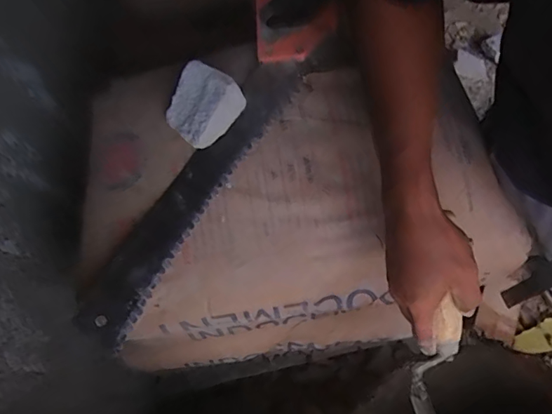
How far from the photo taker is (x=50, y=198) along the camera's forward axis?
71.8 centimetres

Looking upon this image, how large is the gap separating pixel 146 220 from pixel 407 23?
35.6 centimetres

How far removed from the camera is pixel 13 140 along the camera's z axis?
2.176ft

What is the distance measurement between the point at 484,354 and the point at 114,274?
43.5cm

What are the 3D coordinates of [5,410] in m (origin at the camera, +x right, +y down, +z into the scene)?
(-0.317, 0.239, 0.551)

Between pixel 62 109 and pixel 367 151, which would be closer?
pixel 367 151

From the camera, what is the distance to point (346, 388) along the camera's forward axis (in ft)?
3.828

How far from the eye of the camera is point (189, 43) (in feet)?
3.811

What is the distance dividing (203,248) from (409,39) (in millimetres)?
319

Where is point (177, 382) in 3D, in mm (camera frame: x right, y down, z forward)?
(-234, 420, 1109)

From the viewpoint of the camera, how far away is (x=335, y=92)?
591 millimetres

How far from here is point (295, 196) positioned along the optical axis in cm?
56.3

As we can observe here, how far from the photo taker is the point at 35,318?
0.641 metres

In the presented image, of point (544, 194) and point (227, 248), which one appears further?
point (227, 248)

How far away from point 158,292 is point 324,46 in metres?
0.385

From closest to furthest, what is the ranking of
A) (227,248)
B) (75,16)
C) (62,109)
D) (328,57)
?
(227,248) < (328,57) < (62,109) < (75,16)

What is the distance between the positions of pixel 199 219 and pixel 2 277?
10.33 inches

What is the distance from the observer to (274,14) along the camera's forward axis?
66.1cm

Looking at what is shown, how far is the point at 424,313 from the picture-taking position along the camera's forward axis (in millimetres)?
413

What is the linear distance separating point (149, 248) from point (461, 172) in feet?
1.312

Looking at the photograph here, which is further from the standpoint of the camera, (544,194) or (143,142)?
(143,142)

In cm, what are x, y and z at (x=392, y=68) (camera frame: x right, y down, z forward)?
(10.3, -12.3, 40.6)

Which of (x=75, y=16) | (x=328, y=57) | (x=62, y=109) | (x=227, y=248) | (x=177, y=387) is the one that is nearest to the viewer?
(x=227, y=248)
